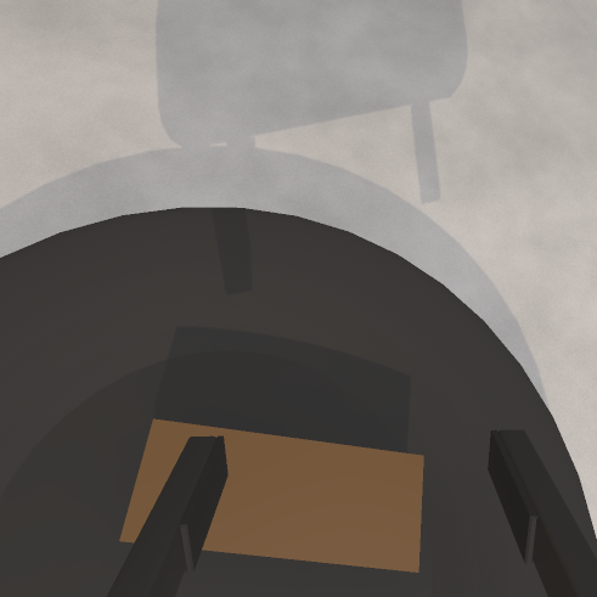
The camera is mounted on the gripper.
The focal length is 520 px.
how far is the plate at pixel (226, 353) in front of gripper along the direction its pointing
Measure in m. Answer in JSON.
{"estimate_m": 0.057}
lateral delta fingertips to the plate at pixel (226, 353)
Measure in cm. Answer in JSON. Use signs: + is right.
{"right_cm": -4.5}
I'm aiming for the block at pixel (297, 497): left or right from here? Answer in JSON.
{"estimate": "left"}
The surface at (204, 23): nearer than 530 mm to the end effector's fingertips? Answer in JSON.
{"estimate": true}
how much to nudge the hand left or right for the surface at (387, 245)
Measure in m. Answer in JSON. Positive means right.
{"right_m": 0.013}
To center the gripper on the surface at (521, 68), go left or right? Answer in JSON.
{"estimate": "right"}
